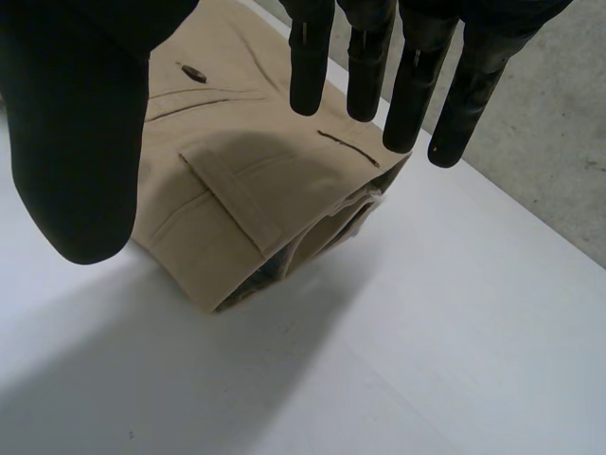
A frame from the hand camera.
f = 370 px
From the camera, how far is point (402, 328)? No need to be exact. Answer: The camera is 226 mm from point (402, 328).
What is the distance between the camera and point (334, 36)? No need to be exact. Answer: Depth: 687 mm.
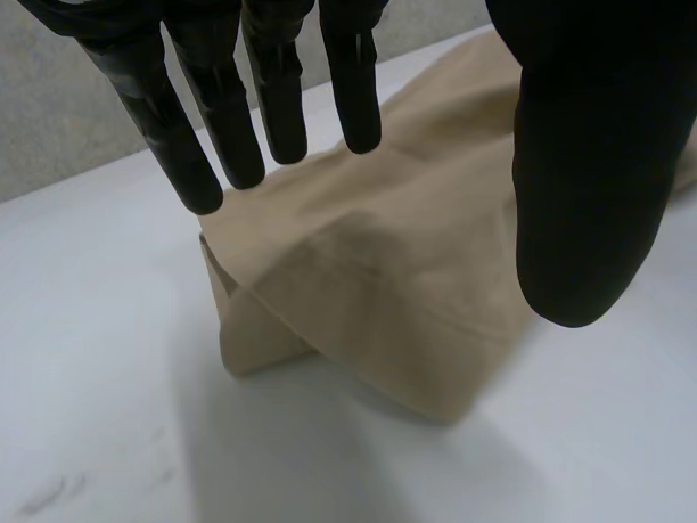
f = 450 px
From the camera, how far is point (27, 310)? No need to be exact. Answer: The camera is 330 mm from point (27, 310).
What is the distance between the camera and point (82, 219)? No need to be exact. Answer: Depth: 475 mm.
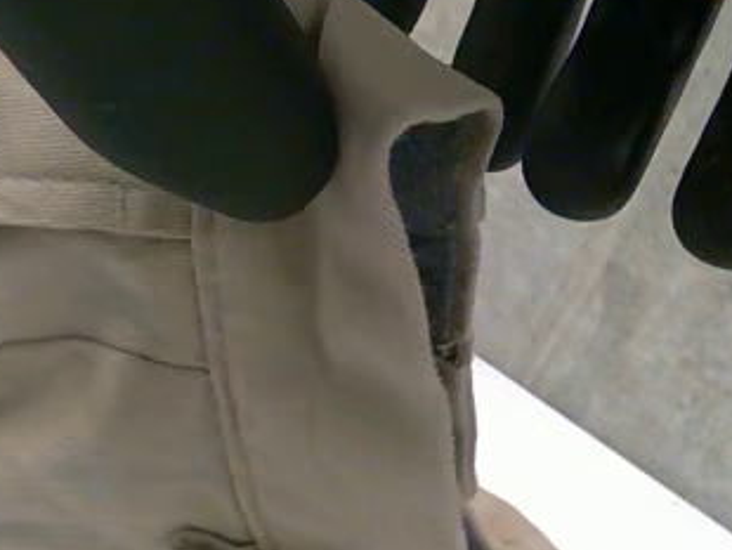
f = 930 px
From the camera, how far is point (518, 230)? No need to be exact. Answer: The camera is 728 mm from point (518, 230).
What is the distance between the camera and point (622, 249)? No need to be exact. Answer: Depth: 683 mm.
